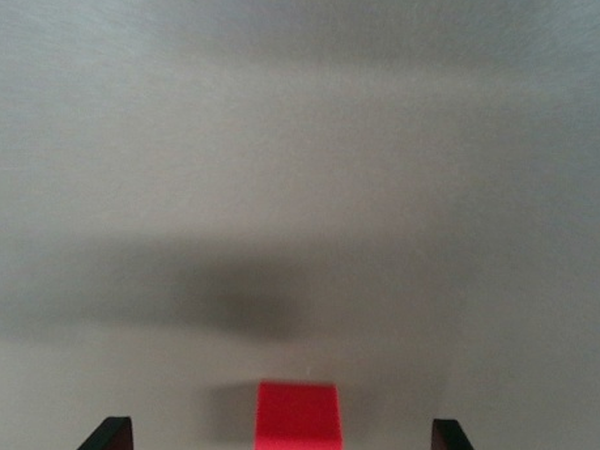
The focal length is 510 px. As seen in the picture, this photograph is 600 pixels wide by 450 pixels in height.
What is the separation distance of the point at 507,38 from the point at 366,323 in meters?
0.112

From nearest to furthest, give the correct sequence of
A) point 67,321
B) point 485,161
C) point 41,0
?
point 41,0 < point 485,161 < point 67,321

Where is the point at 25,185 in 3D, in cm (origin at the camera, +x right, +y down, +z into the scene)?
(-9.1, -1.3, 17.1)

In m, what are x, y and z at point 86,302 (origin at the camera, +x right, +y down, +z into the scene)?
(-0.081, 0.030, 0.193)

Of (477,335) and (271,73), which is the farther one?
(477,335)

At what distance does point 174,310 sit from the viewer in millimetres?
196

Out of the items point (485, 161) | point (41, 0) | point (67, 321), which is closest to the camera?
point (41, 0)

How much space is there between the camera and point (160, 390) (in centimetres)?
21.2

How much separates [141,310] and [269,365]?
2.20 inches

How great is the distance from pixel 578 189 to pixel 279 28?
4.53 inches

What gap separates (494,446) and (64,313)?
0.196 metres

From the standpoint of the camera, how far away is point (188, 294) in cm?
19.4

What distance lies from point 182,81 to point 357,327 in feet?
0.365

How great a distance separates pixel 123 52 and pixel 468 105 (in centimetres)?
10.7

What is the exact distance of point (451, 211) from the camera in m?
0.181

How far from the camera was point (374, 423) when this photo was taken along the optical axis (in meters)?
0.218

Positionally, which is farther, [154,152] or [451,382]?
[451,382]

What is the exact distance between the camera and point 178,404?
214 millimetres

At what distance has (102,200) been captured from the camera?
0.177m

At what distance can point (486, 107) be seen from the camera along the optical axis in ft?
0.535

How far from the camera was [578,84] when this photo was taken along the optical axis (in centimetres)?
15.9

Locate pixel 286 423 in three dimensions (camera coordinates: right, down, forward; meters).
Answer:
(-0.005, 0.077, 0.192)

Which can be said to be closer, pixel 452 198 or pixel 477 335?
pixel 452 198
